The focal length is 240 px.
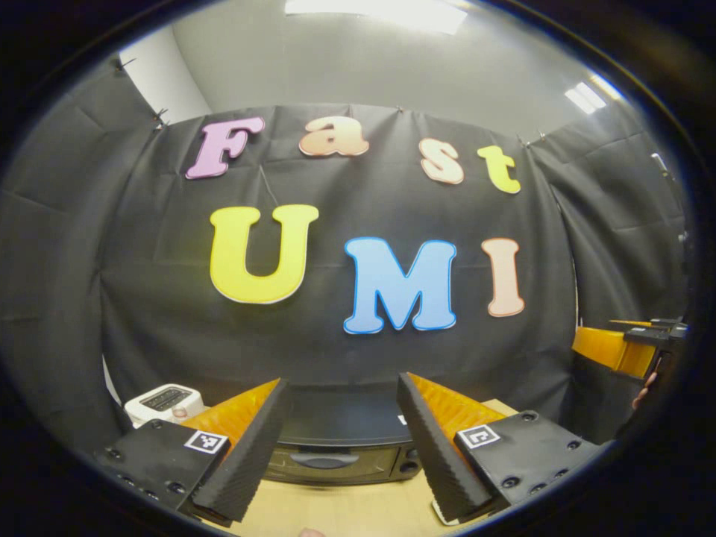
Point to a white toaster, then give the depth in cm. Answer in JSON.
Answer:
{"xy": [165, 403], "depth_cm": 34.2}

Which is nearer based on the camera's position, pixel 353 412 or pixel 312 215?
pixel 353 412

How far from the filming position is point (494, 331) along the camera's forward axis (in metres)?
0.742

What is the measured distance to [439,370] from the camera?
0.705 meters

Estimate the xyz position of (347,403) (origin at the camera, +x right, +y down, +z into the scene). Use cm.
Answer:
(-1.8, 36.3, 48.4)

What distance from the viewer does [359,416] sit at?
0.421 meters

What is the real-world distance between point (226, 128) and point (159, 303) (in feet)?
2.798

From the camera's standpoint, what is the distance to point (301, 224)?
0.699m

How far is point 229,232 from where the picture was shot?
0.668 metres

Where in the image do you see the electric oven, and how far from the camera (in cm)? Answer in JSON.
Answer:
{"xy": [336, 447], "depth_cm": 30.5}

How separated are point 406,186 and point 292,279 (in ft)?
1.694

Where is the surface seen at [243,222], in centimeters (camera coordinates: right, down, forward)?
(-36.0, -16.8, 68.1)

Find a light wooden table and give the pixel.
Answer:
[336,511]

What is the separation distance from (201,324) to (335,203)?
616 millimetres

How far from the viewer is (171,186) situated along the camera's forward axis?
2.210 feet

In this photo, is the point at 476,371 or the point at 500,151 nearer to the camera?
the point at 476,371

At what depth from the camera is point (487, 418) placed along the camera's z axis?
0.253 ft

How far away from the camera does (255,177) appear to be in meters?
0.731

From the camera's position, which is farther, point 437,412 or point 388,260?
point 388,260

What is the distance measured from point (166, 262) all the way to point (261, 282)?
0.371 metres
